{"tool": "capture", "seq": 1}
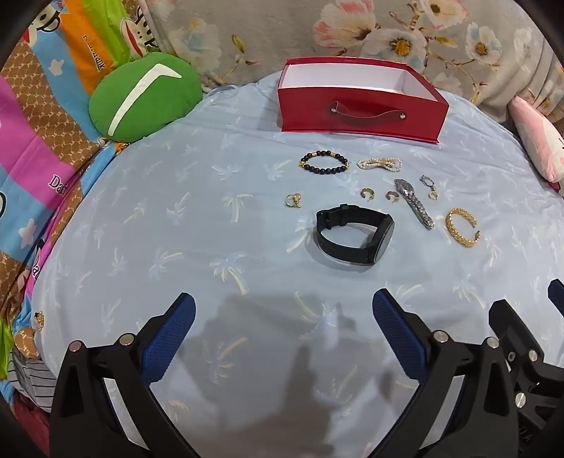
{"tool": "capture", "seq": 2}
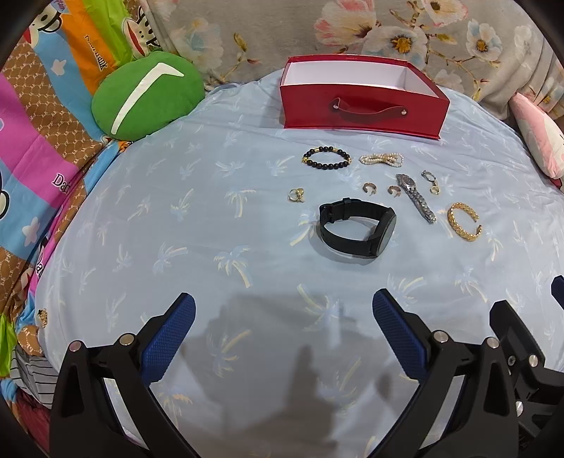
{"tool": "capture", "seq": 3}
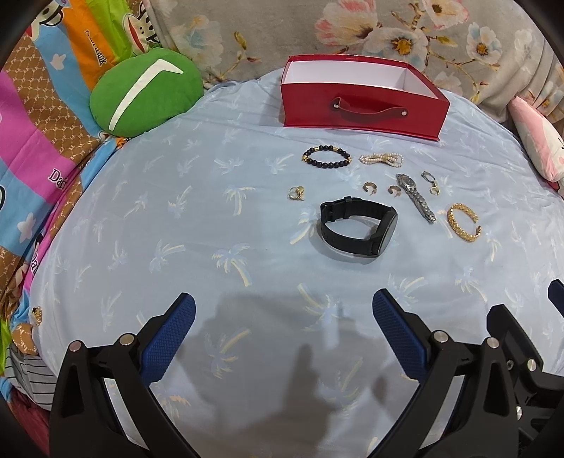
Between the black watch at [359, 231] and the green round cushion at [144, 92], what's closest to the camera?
black watch
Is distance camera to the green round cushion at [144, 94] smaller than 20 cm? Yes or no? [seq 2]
no
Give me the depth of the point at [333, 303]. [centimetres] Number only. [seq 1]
18.7
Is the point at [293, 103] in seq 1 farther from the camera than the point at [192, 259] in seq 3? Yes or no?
yes
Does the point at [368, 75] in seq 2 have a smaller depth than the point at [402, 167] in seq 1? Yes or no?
no
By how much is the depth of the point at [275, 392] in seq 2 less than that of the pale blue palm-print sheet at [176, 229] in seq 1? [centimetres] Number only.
11.7
